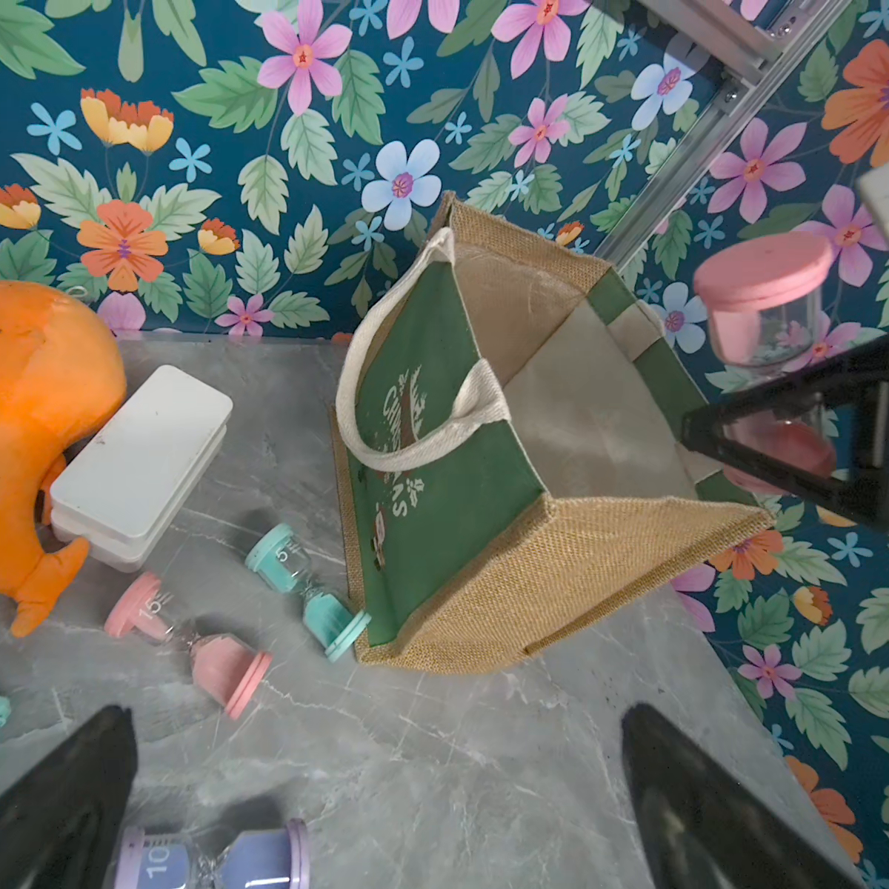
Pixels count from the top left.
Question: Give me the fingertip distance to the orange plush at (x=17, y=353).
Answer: 34.0 cm.

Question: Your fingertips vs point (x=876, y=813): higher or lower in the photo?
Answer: Higher.

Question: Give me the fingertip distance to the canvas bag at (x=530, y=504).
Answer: 17.0 cm.

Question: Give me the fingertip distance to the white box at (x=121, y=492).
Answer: 29.8 cm.

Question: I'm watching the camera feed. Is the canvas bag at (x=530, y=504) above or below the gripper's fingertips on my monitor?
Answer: Above.

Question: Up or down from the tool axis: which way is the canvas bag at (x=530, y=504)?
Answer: Down.

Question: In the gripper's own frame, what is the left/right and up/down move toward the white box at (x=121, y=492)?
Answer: 17.7 cm to the left, then 8.8 cm down.

